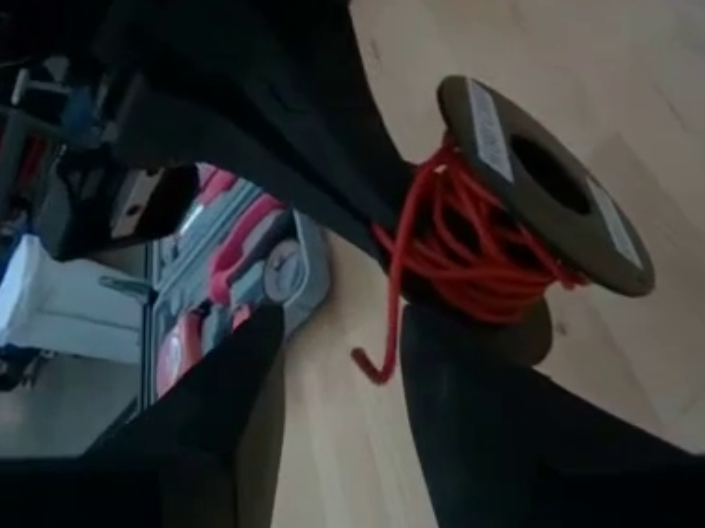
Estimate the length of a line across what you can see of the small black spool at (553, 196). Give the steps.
Actual size ≈ 6.5 cm
Endpoints: (441, 84), (648, 291)
Size in pixels = sqrt((648 - 441)^2 + (291 - 84)^2) = 293 px
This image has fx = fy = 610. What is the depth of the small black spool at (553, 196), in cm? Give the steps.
Depth = focal length * actual size / size in pixels = 610 * 6.5 / 293 = 13.5 cm
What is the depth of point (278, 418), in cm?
9.1
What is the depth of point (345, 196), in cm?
14.7
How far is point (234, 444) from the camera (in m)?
0.06
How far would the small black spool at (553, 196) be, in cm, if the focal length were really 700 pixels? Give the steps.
Depth = focal length * actual size / size in pixels = 700 * 6.5 / 293 = 15.5 cm
